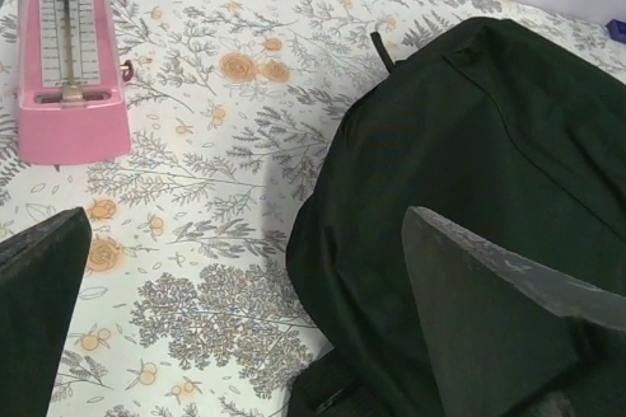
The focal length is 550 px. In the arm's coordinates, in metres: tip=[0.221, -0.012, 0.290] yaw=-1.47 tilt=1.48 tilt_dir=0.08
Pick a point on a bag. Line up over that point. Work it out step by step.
Bag: at (498, 136)
Spot straight below the gripper: (155, 403)
Offset right in the image ~ 0.231 m
Offset up in the image ~ 0.174 m
Image right, in the arm's axes = (cos(yaw), sin(yaw)) = (cos(-1.47), sin(-1.47)) = (0.101, -0.995)
Image up, in the arm's axes = (-sin(yaw), cos(yaw)) = (0.995, 0.101)
Move = offset right * image right + offset up * image up = 0.231 * (0.101, -0.995) + 0.174 * (0.995, 0.101) = (0.196, -0.212) m
New position = tip + move = (0.221, -0.012) + (0.196, -0.212) = (0.417, -0.224) m
Distance to move = sqrt(0.196**2 + (-0.212)**2) = 0.289 m
Lined up before the move (within 0.02 m)? 0.289 >= 0.02, so no
